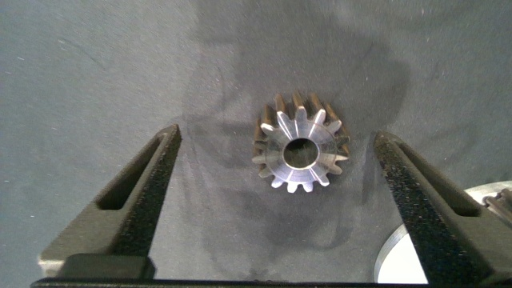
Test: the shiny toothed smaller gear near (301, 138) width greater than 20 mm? yes
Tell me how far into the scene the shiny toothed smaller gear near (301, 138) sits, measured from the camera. 12.2 cm
